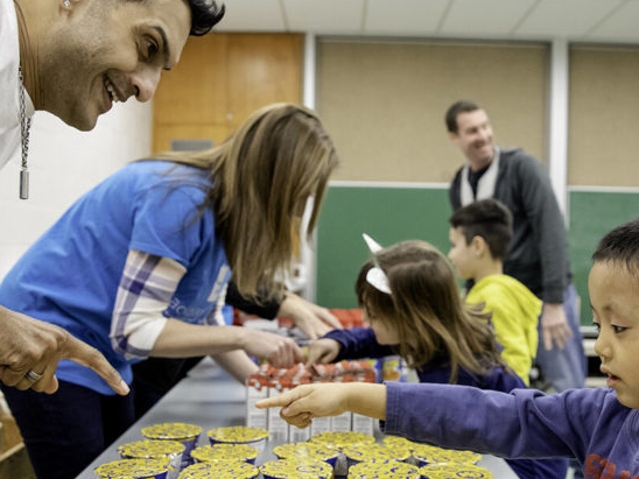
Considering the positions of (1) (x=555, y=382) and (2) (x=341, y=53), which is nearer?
(1) (x=555, y=382)

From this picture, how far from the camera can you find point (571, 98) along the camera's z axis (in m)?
6.36

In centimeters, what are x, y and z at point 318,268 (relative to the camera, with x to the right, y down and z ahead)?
(0, 25, 624)

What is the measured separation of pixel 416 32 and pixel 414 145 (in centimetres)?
91

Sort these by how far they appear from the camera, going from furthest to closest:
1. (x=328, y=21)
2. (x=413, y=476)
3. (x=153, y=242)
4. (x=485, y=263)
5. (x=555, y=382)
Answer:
(x=328, y=21) → (x=555, y=382) → (x=485, y=263) → (x=153, y=242) → (x=413, y=476)

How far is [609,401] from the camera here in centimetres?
113

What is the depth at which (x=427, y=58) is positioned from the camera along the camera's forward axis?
6367mm

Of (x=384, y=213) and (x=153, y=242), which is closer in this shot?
(x=153, y=242)

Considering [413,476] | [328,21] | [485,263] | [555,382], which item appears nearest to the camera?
[413,476]

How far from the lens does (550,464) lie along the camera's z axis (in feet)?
5.32

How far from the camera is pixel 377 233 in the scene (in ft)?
20.5

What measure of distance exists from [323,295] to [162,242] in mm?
4767

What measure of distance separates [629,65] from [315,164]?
18.2 ft

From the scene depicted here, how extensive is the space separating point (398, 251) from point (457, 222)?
0.91m

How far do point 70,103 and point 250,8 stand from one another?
4.85m

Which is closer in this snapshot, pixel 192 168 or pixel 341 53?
pixel 192 168

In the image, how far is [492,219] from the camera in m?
2.71

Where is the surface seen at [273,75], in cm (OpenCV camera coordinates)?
(-38, -135, 626)

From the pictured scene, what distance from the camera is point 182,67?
20.3ft

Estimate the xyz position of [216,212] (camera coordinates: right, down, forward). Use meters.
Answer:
(-0.23, -0.06, 1.67)

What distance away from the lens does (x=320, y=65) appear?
635cm

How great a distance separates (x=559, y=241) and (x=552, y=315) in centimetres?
33

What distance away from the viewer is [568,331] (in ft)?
11.1
